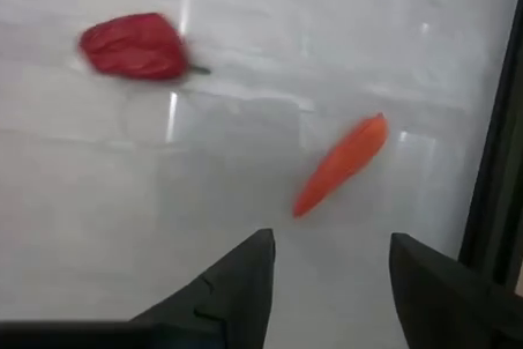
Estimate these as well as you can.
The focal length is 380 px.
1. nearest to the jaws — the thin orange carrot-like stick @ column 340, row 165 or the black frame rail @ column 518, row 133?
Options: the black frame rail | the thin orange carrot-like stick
the thin orange carrot-like stick
